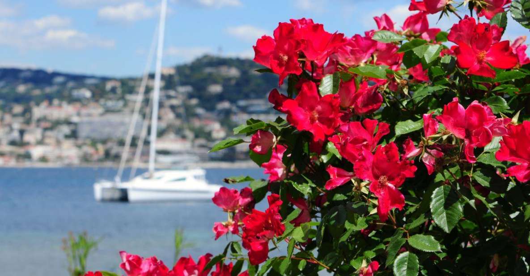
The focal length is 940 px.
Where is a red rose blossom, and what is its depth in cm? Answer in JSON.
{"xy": [384, 176], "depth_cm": 92.4}
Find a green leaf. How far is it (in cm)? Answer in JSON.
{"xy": [446, 208], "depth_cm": 91.8}
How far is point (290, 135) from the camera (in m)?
1.05
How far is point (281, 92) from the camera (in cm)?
108.3
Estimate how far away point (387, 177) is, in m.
0.93
